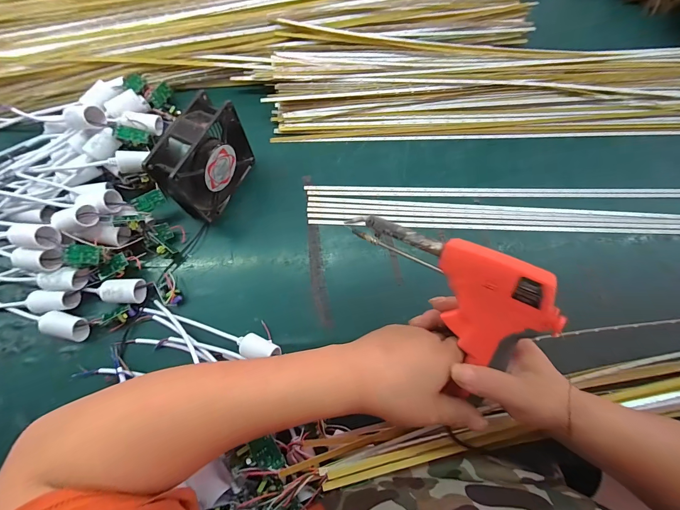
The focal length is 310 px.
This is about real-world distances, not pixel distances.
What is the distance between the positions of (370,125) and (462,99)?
151 mm

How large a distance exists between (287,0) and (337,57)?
0.404ft

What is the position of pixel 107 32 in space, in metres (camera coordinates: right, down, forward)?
(-0.361, -0.345, 0.481)

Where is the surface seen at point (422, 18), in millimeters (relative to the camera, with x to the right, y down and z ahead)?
(135, -390, 511)

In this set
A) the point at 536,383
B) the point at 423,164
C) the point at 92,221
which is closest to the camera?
the point at 536,383

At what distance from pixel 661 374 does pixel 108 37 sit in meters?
0.893

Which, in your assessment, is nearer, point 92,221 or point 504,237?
point 92,221

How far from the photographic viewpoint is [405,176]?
0.467 meters

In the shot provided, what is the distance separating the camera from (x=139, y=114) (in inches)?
16.90

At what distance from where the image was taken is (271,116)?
48.6cm

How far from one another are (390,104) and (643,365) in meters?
0.483

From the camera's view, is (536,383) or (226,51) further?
(226,51)

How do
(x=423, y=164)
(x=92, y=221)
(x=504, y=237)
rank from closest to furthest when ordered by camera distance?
(x=92, y=221), (x=504, y=237), (x=423, y=164)

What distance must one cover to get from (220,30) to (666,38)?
31.34 inches

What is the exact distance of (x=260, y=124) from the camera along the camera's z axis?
48.3 centimetres

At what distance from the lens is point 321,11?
49.2cm

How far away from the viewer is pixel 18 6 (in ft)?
1.658

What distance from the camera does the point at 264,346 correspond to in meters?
0.356

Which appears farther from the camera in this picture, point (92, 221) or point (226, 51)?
point (226, 51)

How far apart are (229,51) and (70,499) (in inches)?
22.04

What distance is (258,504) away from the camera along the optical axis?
0.892 feet

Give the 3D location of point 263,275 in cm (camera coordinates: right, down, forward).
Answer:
(-10.2, 2.8, 41.1)

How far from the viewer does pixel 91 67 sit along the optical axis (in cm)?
46.4
